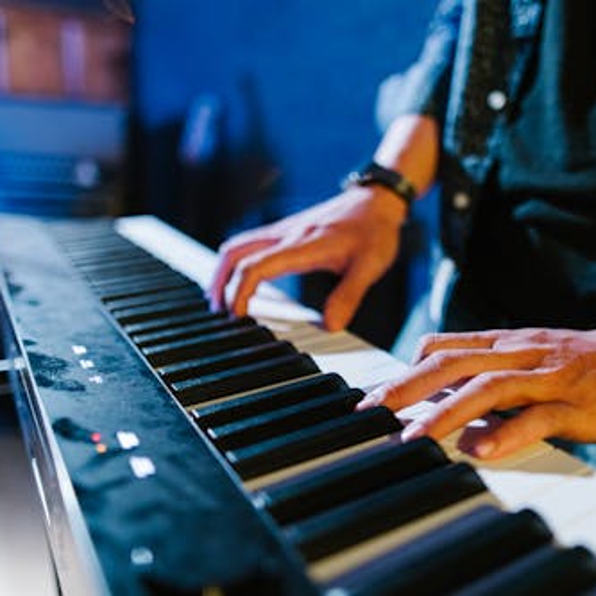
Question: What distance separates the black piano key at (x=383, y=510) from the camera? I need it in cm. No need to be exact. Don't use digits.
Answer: Forty-seven centimetres.

